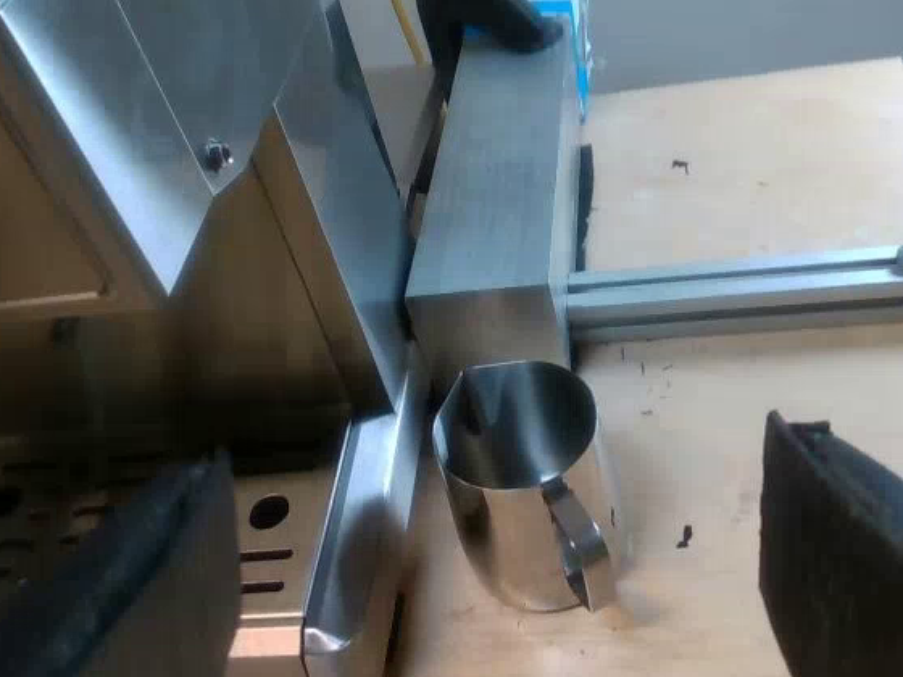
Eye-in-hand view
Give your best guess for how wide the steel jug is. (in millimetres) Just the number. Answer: 67
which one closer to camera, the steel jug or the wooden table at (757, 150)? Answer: steel jug
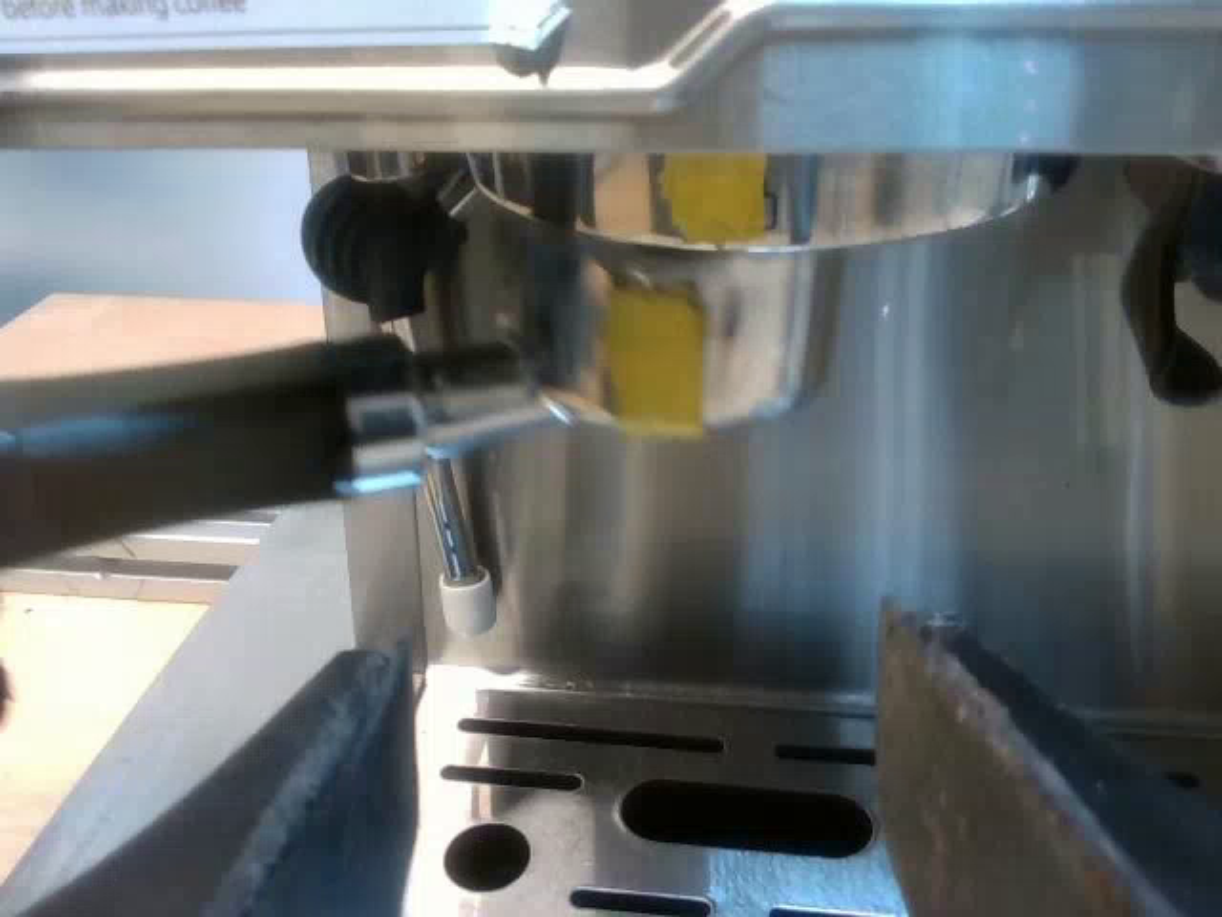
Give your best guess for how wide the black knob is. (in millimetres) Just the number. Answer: 27
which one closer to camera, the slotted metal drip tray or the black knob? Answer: black knob
